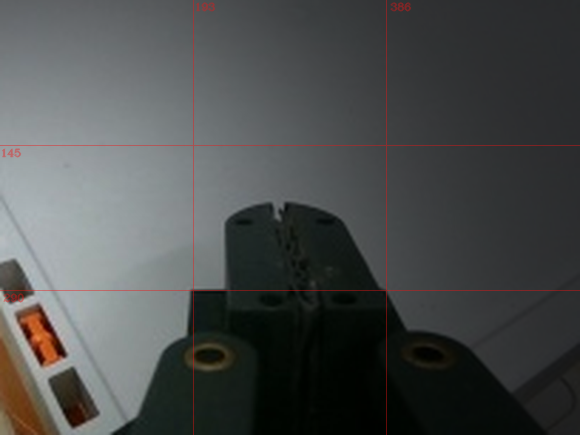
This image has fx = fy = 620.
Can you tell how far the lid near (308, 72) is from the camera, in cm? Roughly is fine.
18 centimeters or so.
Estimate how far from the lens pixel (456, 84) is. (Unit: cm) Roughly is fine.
The camera is 18 centimeters from pixel (456, 84).
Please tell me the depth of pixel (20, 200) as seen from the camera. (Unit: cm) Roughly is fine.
Roughly 12 centimeters from the viewpoint.
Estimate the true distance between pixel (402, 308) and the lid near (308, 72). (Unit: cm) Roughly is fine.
Best guess: 10 centimeters.
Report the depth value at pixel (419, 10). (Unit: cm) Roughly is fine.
That's 22 centimeters.
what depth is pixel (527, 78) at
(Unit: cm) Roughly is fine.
The depth is 19 centimeters.
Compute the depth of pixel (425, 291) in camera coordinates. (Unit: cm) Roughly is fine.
Looks like 10 centimeters.
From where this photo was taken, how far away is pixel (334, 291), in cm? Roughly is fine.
Maybe 8 centimeters.
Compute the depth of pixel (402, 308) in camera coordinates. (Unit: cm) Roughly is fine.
Somewhere near 10 centimeters.
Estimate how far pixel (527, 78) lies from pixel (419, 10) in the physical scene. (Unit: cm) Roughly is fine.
About 5 centimeters apart.
